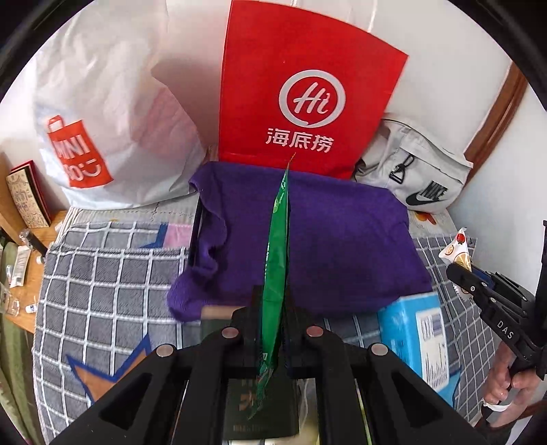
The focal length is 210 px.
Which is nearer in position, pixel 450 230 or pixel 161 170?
pixel 161 170

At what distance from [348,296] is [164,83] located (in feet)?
1.416

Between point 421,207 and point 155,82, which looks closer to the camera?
point 155,82

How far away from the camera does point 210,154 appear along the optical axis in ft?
0.991

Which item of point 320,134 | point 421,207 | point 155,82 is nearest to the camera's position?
point 155,82

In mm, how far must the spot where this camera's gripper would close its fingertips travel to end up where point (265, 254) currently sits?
133

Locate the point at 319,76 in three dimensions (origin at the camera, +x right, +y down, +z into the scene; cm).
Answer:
(5.8, -19.0, 18.9)

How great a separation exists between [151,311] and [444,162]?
0.561 metres

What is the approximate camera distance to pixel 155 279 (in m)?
0.218

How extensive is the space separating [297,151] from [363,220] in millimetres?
156

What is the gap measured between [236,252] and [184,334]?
0.117 metres

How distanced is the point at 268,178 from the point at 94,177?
0.244 meters

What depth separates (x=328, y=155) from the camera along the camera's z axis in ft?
0.972

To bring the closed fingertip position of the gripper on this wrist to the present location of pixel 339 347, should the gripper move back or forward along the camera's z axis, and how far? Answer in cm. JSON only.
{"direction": "back", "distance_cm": 6.9}

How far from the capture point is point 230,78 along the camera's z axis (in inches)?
7.45

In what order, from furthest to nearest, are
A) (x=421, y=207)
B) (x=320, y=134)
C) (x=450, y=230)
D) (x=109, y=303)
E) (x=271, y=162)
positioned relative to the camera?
(x=450, y=230)
(x=421, y=207)
(x=271, y=162)
(x=320, y=134)
(x=109, y=303)

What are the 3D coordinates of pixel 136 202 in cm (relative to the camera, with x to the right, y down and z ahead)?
(-17.9, -4.8, 23.9)

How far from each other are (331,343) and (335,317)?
0.196 metres

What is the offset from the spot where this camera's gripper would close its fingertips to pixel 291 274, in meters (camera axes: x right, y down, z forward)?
(0.026, 0.010, 0.124)

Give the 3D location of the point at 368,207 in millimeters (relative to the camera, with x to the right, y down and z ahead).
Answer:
(173, -54, 341)

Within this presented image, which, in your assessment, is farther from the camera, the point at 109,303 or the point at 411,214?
the point at 411,214

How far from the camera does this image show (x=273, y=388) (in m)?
0.135

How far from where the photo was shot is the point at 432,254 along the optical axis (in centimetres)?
34.1

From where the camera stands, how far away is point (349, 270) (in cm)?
27.6

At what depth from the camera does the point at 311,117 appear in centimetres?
24.1

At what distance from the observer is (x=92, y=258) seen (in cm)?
20.5

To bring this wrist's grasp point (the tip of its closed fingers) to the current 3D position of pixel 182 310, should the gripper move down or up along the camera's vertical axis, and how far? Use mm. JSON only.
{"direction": "down", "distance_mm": 35}
